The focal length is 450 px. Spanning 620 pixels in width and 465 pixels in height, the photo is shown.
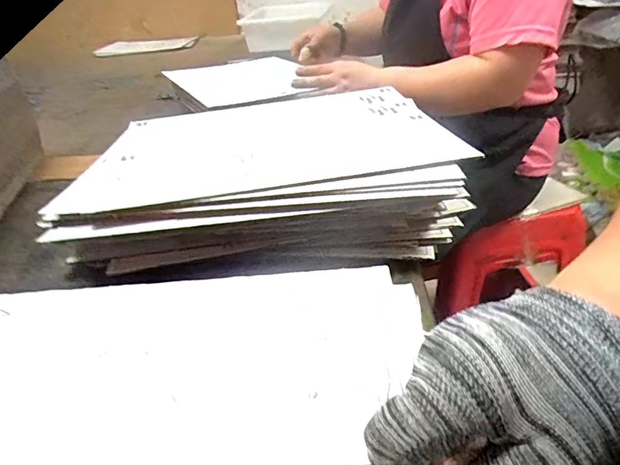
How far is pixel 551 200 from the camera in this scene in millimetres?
920

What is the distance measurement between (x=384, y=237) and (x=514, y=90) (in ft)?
1.303

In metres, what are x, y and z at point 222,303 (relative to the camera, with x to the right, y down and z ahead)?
(-0.063, 0.051, 0.326)

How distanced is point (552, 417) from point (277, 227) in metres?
0.316

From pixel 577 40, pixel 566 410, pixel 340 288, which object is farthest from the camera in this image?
pixel 577 40

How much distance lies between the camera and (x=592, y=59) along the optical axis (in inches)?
65.38

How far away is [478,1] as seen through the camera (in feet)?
2.204

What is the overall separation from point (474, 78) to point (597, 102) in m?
1.525

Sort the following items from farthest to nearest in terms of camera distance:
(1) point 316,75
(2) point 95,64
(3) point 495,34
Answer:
(2) point 95,64 → (1) point 316,75 → (3) point 495,34

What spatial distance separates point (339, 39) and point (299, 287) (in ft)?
2.307

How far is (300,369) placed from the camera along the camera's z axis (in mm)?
271

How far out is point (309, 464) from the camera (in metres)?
0.220

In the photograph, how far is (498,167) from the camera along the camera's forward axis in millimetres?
802

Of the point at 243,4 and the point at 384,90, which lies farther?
the point at 243,4

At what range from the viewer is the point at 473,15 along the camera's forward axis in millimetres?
681

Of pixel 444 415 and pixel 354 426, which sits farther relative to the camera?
pixel 354 426

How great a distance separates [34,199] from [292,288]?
51.6 cm

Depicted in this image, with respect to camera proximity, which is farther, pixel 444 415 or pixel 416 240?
pixel 416 240

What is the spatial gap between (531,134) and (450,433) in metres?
0.778

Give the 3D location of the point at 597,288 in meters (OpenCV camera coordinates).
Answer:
(0.124, 0.024, 0.194)

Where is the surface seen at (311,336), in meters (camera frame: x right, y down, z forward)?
(0.001, 0.068, 0.292)

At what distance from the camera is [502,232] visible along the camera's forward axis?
0.920 metres

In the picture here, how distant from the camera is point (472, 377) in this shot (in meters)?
0.165
